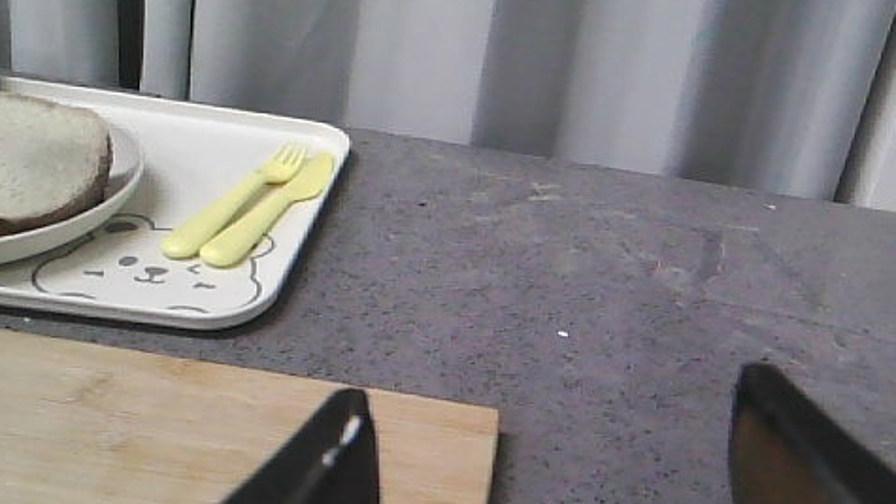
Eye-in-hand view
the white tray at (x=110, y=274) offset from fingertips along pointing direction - 34.7 centimeters
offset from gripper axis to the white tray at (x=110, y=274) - left by 23.4 centimeters / down by 14.3 centimeters
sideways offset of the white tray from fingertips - left by 23.4 centimeters
